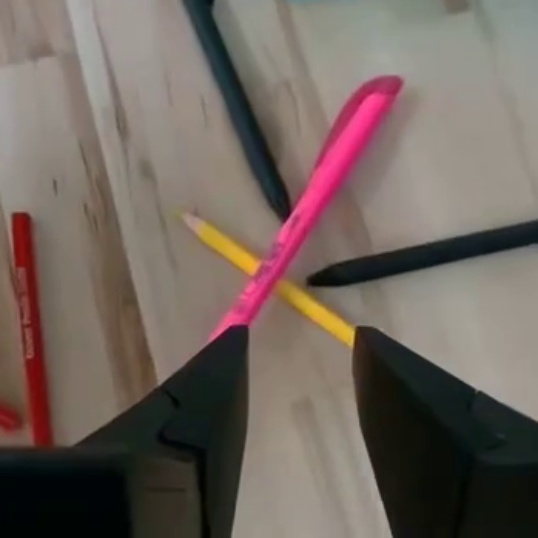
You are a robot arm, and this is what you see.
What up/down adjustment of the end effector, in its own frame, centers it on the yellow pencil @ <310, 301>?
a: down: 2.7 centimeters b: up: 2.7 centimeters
a
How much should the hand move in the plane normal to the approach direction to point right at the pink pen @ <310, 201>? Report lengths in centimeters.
Right: 0.8 centimeters; up: 1.1 centimeters.
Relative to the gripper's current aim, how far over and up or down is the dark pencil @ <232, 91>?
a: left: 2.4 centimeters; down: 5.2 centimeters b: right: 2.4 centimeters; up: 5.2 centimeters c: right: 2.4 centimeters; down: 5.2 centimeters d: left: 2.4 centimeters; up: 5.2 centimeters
d
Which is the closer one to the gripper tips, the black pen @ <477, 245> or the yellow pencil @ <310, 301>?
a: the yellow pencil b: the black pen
a
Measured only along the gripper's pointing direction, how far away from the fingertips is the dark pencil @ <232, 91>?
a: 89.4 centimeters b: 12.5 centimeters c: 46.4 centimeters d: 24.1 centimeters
b
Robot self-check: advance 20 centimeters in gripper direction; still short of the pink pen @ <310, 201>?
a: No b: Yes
a
